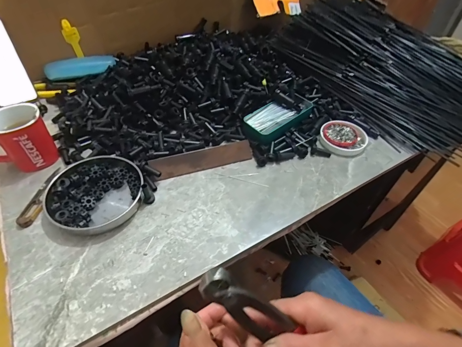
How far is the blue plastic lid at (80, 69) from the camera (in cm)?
65.6
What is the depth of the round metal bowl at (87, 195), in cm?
44.0
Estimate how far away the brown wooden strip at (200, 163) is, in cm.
49.6
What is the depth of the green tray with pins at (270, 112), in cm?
56.9
